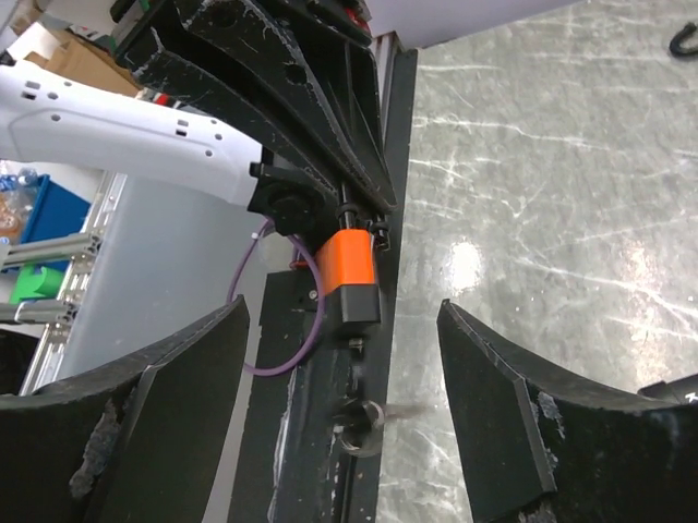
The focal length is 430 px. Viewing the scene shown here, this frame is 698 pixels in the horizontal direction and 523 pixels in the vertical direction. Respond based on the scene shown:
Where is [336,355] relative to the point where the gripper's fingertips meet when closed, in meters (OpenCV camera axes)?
(-0.016, 0.081, 0.292)

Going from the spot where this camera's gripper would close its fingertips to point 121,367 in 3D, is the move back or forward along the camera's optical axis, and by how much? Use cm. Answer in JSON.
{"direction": "back", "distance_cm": 6.1}

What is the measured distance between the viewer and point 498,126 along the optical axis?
18.15 inches

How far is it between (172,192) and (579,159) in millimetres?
581

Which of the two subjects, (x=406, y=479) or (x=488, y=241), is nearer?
(x=406, y=479)

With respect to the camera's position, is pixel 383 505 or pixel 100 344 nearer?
pixel 383 505

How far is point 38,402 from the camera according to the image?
0.062 m

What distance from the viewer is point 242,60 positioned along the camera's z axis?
6.14 inches

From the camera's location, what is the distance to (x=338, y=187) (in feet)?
0.655

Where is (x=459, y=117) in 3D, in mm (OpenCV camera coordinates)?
(118, -163, 491)

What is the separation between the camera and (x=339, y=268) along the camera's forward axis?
17.3 centimetres

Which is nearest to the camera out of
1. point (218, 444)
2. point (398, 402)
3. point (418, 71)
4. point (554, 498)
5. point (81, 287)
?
point (554, 498)

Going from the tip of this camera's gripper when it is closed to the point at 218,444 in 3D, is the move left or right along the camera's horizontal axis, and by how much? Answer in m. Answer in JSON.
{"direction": "left", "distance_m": 0.034}

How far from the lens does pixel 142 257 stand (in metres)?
0.656

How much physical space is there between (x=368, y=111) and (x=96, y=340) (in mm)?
603

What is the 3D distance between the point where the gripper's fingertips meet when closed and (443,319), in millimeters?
35

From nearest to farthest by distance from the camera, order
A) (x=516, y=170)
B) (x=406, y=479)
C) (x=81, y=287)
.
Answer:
(x=406, y=479) → (x=516, y=170) → (x=81, y=287)

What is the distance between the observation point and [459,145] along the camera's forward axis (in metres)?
0.475

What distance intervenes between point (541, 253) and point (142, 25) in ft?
1.149

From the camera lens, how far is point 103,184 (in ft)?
2.630

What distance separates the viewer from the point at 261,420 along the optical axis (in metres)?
0.447

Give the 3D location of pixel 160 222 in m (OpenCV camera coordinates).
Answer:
(-0.307, -0.057, 0.669)

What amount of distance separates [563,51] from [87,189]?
2307mm

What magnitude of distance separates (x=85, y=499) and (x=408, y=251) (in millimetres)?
401

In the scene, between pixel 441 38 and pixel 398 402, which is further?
pixel 441 38

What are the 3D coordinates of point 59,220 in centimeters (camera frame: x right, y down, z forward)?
(-123.3, -16.0, 175.9)

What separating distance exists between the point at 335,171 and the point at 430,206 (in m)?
0.280
